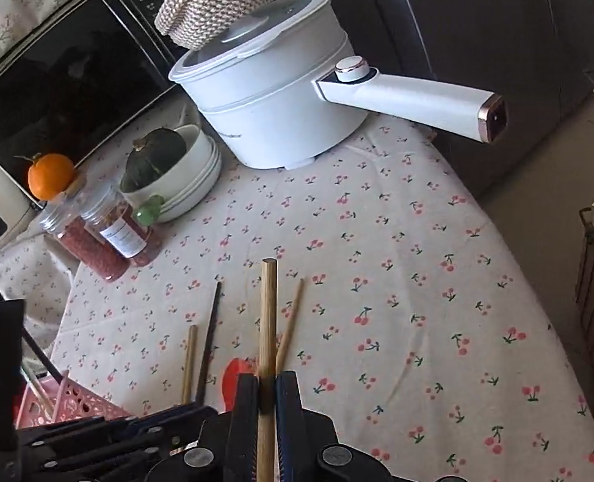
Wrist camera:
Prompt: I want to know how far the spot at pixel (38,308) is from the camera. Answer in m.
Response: Looks like 0.672 metres.

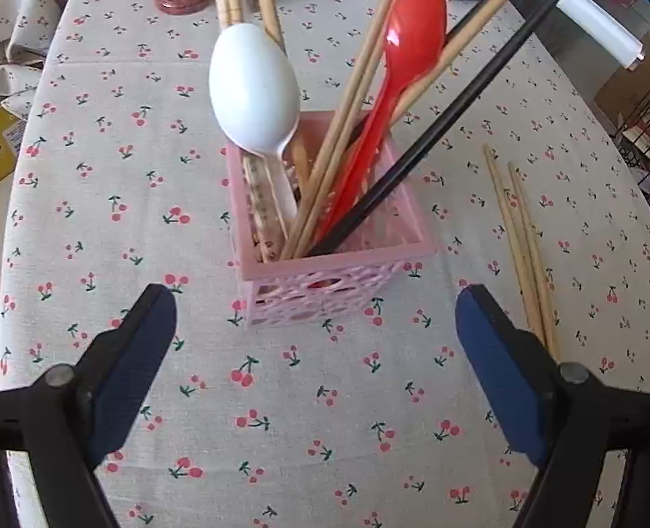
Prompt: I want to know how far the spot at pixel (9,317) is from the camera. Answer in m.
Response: Looks like 0.195 metres.

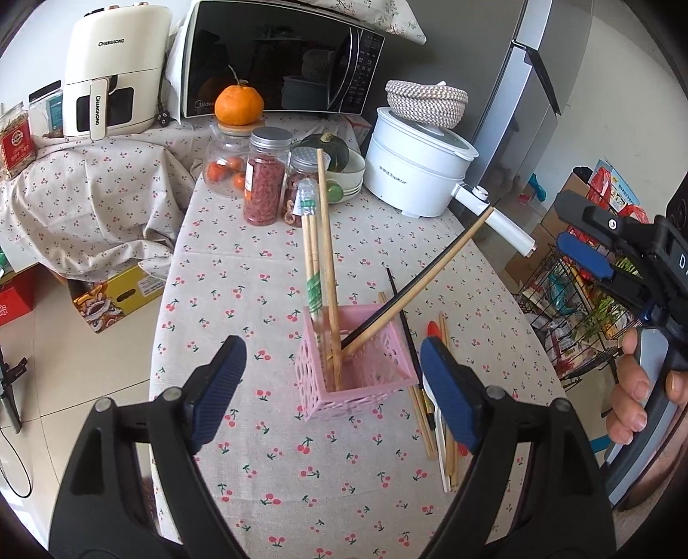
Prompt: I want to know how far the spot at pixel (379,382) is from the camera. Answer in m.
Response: Looks like 0.224 metres.

